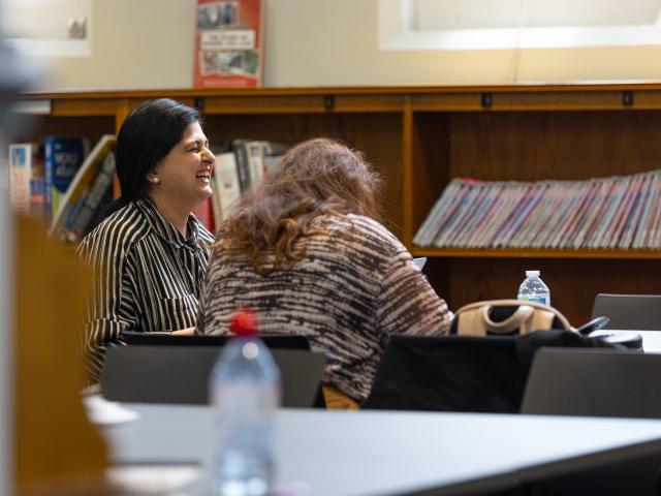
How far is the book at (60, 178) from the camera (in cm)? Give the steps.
Edge pixels: (52, 136), (52, 218)
Real span: about 32.5 cm
Span in the image = 218 - 136 = 82 px
Focal length: about 2070 px
Depth = focal length * real span / span in the image = 2070 * 32.5 / 82 = 820.4 cm
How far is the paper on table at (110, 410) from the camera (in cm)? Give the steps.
Edge pixels: (83, 398), (136, 420)
Real span: about 8.0 cm
Span in the image = sqrt((136 - 83)^2 + (420 - 398)^2) = 57 px
Depth = focal length * real span / span in the image = 2070 * 8.0 / 57 = 290.5 cm
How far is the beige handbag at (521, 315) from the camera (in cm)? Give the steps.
Edge pixels: (451, 327), (569, 322)
Real span: about 22.7 cm
Span in the image = sqrt((569 - 451)^2 + (327 - 322)^2) = 118 px
Depth = focal length * real span / span in the image = 2070 * 22.7 / 118 = 398.2 cm
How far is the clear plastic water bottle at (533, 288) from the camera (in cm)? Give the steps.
Edge pixels: (533, 270), (533, 302)
Real span: about 10.3 cm
Span in the image = 302 - 270 = 32 px
Depth = focal length * real span / span in the image = 2070 * 10.3 / 32 = 666.3 cm
